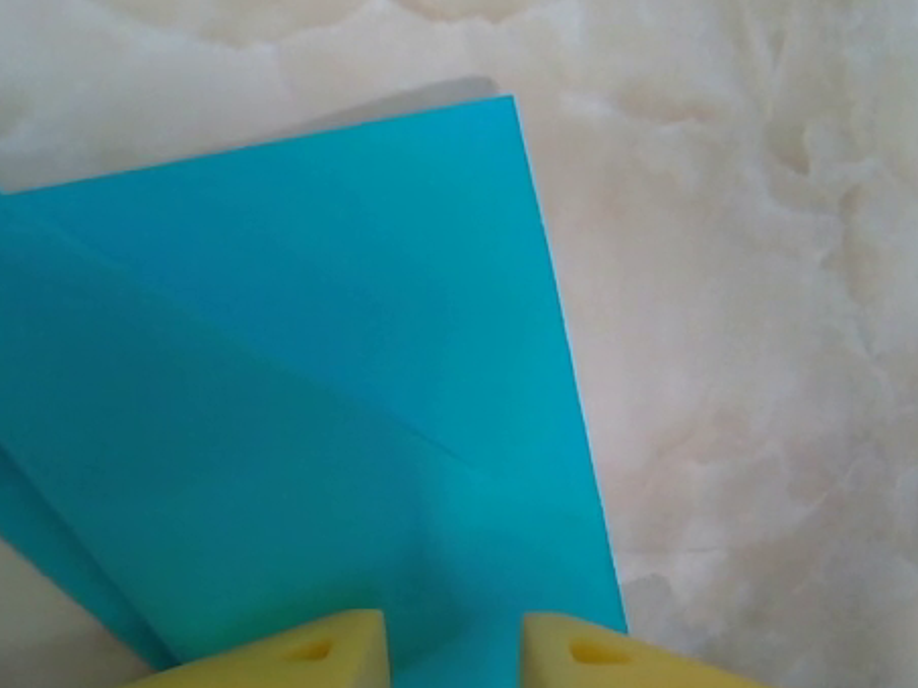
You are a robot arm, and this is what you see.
Does the end effector need a leftward or rightward shift to align with the paper @ (267, 374)?

Left.

How far ahead of your fingertips is the paper @ (267, 374), counting only the way the gripper faces, in inches?

0.2 inches.

